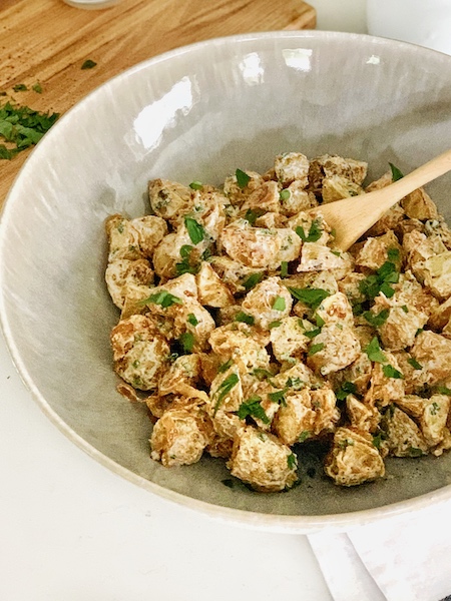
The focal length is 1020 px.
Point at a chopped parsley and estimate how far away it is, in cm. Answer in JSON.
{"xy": [310, 295], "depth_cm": 52.3}
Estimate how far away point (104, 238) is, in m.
0.567
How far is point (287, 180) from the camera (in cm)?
57.6
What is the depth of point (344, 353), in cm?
50.4
